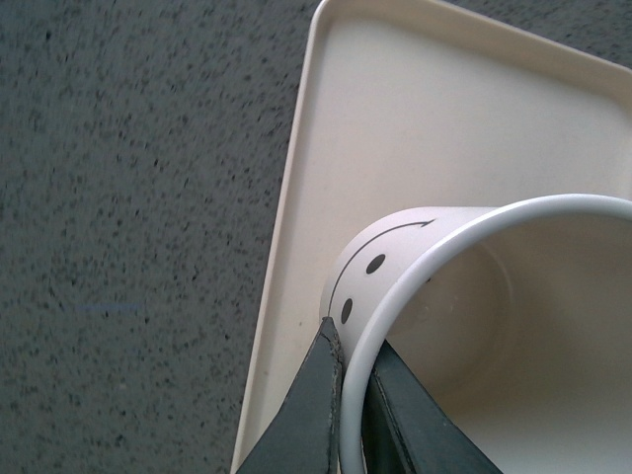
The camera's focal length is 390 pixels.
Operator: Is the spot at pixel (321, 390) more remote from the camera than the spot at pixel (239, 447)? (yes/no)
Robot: no
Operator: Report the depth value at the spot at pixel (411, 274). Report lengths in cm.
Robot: 7.6 centimetres
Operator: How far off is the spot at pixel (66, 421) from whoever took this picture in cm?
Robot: 17.2 centimetres
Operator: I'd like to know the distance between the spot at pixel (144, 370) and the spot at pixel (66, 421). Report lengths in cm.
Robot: 3.8 centimetres
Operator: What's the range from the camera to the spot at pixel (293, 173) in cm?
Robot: 19.3 centimetres
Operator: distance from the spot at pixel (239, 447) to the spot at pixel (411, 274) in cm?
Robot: 15.2 centimetres
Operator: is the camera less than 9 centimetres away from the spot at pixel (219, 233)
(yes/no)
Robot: no
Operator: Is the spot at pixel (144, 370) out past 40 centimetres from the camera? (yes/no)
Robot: no
